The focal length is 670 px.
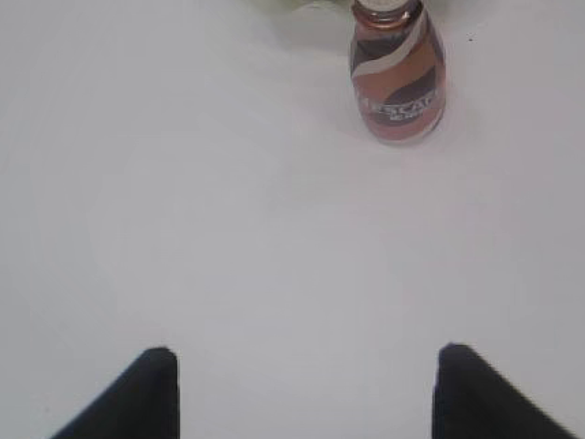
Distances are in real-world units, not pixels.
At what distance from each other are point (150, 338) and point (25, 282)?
0.366ft

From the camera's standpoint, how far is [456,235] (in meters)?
0.440

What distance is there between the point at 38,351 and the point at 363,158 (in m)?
0.270

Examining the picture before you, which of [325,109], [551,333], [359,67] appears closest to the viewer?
[359,67]

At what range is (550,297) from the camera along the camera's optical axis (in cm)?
41.8

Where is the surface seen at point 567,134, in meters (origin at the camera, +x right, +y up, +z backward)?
(0.181, 0.056, -0.442)

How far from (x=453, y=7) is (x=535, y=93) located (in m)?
0.088

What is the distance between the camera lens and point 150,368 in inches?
4.22

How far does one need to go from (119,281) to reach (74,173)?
96 mm

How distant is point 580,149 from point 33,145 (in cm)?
40.3

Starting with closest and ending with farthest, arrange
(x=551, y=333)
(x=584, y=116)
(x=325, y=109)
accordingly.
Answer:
(x=551, y=333) → (x=584, y=116) → (x=325, y=109)

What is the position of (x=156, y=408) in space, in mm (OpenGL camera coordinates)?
(-21, -29, -103)

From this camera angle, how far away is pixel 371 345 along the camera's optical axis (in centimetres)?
43.4

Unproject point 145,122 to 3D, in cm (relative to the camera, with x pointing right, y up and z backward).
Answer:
(-11.3, 7.5, -51.5)

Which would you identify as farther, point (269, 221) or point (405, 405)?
point (269, 221)

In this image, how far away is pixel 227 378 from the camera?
449mm

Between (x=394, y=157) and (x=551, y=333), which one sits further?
(x=394, y=157)

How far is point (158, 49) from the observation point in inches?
20.87

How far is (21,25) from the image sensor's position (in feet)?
1.862

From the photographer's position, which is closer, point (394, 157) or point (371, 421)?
point (371, 421)

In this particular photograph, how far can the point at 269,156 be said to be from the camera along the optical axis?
0.485 meters

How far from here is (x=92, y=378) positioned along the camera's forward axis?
0.471 metres

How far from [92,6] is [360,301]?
332 millimetres
